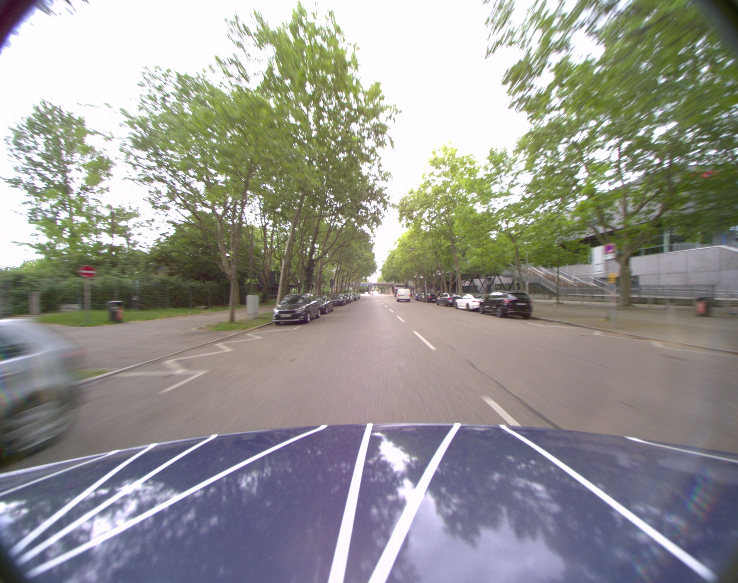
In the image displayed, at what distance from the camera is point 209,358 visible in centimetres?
713

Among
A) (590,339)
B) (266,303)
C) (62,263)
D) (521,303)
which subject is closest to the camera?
(590,339)

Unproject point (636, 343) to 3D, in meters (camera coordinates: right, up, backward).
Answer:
(8.36, -1.55, -8.13)

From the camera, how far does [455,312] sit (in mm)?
18117

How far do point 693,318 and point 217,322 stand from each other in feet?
80.8

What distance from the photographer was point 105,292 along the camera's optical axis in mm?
16286

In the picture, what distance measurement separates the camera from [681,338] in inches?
344

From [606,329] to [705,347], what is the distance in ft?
10.7

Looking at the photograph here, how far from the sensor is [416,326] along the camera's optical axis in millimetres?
10985

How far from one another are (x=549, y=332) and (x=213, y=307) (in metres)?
24.6

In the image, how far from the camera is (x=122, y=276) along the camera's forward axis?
19.4 metres

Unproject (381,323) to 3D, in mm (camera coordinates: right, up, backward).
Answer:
(542, -1387, -12249)

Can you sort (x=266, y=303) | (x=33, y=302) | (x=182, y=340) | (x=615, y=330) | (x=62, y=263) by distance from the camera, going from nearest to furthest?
1. (x=182, y=340)
2. (x=615, y=330)
3. (x=33, y=302)
4. (x=62, y=263)
5. (x=266, y=303)

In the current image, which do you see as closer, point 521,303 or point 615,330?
point 615,330

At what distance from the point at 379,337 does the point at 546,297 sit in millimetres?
37511

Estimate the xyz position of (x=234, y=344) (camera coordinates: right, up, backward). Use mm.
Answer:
(-4591, -1674, -8752)

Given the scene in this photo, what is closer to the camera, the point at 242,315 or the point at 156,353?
the point at 156,353

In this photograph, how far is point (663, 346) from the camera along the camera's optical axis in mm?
7867

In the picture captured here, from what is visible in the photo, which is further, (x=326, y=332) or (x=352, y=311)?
(x=352, y=311)

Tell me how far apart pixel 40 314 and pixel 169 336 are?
11562 mm

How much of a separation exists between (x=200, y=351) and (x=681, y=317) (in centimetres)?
2195

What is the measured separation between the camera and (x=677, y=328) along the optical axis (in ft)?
33.7

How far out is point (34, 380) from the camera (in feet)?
9.02
